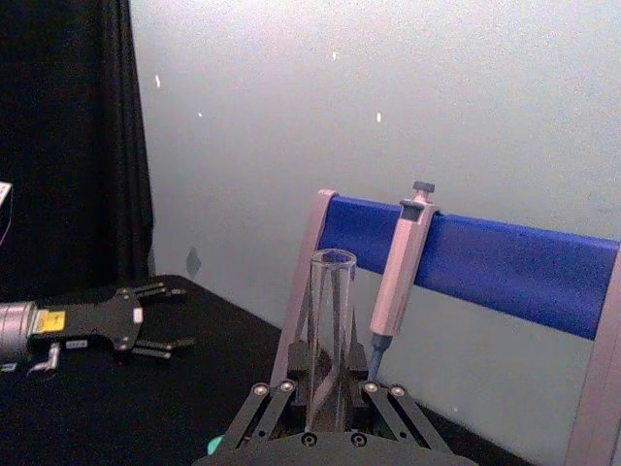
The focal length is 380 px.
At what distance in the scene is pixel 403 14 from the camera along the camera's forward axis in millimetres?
445

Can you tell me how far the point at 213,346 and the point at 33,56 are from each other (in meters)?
0.736

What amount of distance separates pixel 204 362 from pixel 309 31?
0.505 m

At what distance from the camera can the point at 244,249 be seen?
0.732 metres

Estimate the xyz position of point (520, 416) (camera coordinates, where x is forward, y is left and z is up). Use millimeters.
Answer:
(411, -231, -200)

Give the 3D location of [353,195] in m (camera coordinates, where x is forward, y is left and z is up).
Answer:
(0.534, -0.064, 0.052)

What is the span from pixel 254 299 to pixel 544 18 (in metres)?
0.592

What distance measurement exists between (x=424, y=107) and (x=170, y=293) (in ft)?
1.212

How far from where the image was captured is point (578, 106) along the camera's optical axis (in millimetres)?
341

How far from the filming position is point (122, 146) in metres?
0.920

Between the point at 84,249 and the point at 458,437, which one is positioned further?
the point at 84,249

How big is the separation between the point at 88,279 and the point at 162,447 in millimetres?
696

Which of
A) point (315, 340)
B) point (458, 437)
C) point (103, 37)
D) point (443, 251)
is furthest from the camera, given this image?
point (103, 37)

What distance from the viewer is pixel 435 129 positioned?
438 mm

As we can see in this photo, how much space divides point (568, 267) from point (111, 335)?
39.8 centimetres

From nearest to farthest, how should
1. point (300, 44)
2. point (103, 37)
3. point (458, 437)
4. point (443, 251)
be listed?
point (443, 251)
point (458, 437)
point (300, 44)
point (103, 37)

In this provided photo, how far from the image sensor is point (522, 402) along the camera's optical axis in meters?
0.408

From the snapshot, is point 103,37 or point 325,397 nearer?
point 325,397

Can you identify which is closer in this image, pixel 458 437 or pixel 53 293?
pixel 458 437

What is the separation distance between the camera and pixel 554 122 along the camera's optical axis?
14.01 inches

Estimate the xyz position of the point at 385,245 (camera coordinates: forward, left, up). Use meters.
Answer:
(0.366, -0.075, -0.011)

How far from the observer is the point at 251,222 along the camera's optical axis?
70.4 centimetres

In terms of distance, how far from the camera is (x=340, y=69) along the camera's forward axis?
520mm
